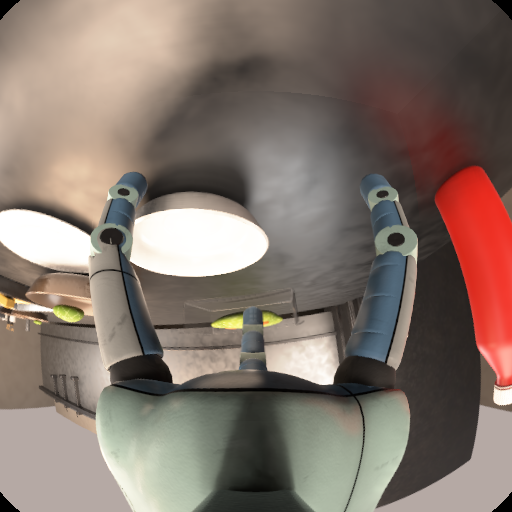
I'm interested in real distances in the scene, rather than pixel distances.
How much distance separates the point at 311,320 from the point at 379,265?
1.688 metres

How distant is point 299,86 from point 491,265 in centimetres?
21.1

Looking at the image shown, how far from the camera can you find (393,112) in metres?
0.090

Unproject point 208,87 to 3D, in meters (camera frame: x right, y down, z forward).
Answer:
(-0.023, -0.083, 0.078)

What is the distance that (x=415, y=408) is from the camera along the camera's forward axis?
0.694 metres

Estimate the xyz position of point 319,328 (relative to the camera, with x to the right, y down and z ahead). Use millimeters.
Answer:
(516, 589, 1583)

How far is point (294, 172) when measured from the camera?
0.145 m

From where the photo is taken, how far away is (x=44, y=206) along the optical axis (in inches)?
4.71

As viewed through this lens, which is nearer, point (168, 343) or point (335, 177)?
point (335, 177)

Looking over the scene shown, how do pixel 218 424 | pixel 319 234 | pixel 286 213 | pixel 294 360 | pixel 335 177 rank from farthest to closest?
pixel 294 360 > pixel 319 234 > pixel 286 213 > pixel 335 177 > pixel 218 424

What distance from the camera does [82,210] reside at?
0.467 feet

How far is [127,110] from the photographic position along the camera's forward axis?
0.078 metres

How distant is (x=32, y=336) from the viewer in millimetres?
2645

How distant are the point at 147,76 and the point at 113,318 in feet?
0.343

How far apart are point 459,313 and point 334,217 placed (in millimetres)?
1369

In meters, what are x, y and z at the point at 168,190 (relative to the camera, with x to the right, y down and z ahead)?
(-0.067, -0.050, 0.146)

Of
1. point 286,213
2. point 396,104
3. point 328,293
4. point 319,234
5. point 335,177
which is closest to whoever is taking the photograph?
point 396,104

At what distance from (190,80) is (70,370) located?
335.3 centimetres

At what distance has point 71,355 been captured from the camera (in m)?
1.786

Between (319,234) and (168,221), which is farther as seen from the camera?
(319,234)

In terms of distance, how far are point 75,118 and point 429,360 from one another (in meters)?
1.438

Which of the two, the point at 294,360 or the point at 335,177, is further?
the point at 294,360

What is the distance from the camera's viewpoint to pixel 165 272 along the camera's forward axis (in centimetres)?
21.3
